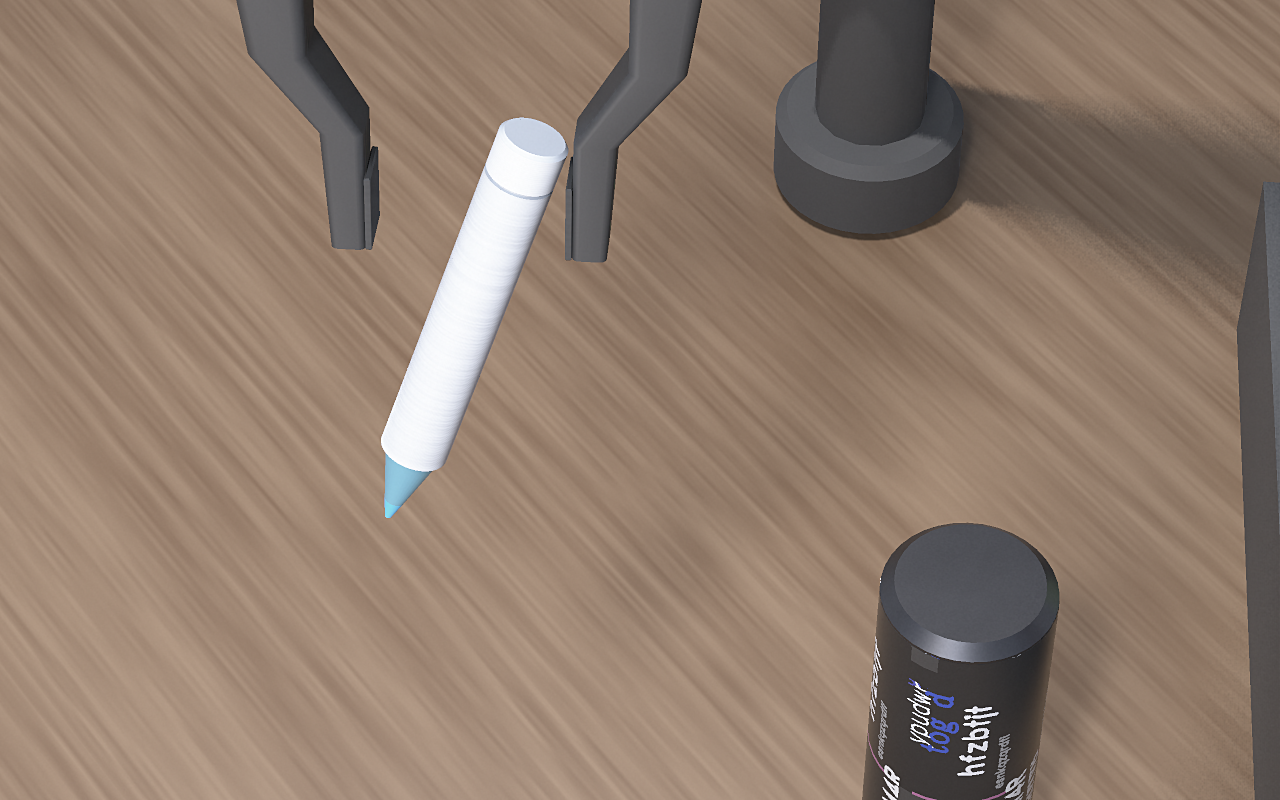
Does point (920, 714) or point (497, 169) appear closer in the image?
point (497, 169)

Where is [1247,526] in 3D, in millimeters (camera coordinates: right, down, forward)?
(208, 43, 1276)

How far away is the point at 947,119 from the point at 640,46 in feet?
1.891

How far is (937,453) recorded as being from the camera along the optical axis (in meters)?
1.308

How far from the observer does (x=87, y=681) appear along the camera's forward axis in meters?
1.239

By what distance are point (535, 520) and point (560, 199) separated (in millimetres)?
157

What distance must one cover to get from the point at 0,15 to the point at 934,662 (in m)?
0.551

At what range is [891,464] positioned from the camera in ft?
4.280

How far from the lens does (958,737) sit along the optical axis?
1.109 metres

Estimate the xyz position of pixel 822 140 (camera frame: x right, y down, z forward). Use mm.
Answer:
(67, -95, 1363)

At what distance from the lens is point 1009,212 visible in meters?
1.388

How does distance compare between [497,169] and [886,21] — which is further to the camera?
[886,21]

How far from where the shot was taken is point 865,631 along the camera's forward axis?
4.116ft

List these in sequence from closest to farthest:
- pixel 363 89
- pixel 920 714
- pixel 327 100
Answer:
1. pixel 327 100
2. pixel 920 714
3. pixel 363 89

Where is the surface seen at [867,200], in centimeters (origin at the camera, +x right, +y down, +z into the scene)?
(8.3, -7.3, 136.2)

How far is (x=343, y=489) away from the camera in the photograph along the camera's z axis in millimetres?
1296

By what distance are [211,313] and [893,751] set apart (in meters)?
0.350

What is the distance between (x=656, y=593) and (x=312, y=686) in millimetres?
121

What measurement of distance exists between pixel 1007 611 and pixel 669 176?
1.170 feet

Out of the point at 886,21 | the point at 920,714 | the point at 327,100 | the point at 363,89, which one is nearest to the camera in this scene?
the point at 327,100

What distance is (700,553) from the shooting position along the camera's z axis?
127.7cm

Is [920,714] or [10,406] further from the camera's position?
[10,406]

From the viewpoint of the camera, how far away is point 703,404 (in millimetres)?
1323
